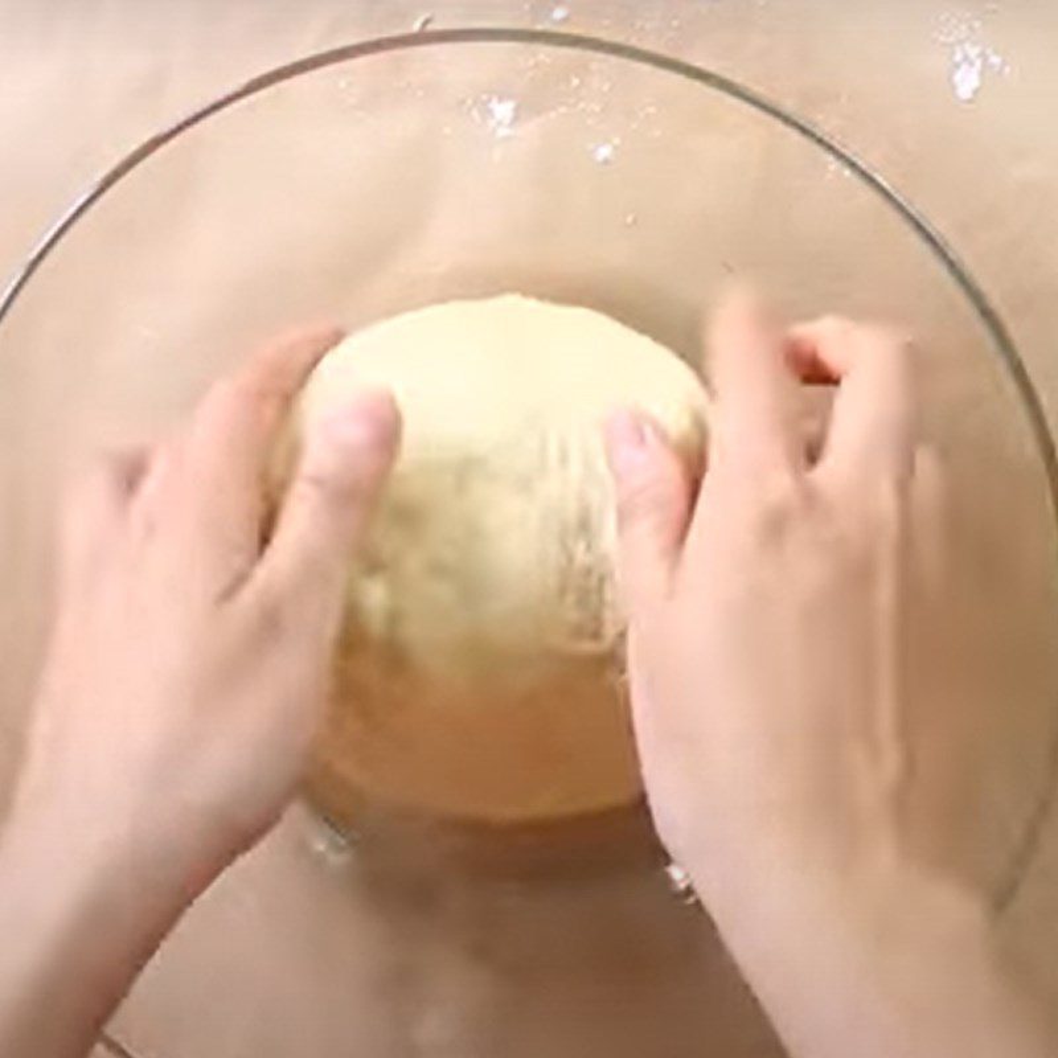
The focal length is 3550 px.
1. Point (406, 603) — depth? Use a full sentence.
The estimated depth of point (406, 603) from the camera is 983 mm.
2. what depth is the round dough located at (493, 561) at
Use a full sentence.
By my estimate, the round dough located at (493, 561) is 983 mm from the camera.
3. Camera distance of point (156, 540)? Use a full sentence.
The camera is separated from point (156, 540) by 932 mm.
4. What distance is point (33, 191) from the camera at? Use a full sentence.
The camera's distance to point (33, 191) comes out to 1095 mm.
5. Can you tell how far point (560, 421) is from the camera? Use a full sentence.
The estimated depth of point (560, 421) from the camera is 988 mm.
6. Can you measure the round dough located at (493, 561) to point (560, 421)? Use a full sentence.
The estimated distance from point (560, 421) to the round dough located at (493, 561) is 43 mm.
